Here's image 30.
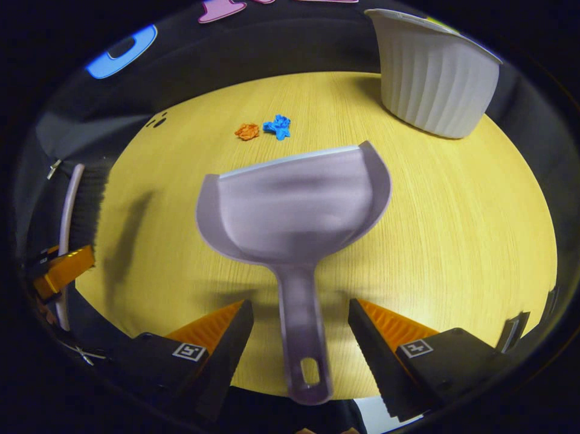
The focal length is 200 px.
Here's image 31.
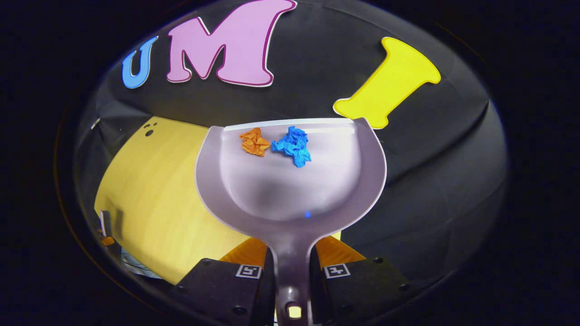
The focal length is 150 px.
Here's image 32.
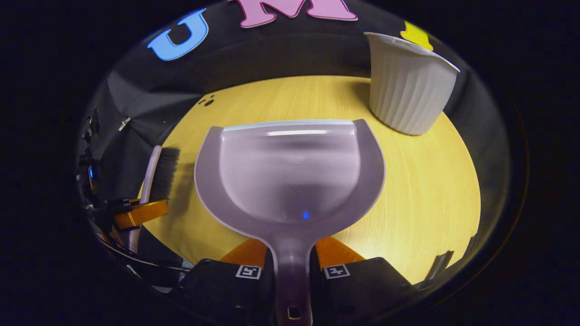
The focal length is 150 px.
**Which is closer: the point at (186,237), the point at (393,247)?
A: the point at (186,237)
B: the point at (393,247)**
B

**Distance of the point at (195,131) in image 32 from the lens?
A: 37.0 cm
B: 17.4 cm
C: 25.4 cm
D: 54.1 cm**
A

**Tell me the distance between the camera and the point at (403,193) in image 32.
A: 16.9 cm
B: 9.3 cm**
A

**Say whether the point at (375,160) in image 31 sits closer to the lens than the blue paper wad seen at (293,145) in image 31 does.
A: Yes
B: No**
A

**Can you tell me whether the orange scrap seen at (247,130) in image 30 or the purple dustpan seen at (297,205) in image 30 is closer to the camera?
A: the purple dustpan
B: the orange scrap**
A

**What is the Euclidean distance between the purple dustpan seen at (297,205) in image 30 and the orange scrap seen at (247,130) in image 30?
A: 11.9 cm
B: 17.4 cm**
B

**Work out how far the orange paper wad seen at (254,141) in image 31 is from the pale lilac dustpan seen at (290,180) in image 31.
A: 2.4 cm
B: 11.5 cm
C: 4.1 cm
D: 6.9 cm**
D

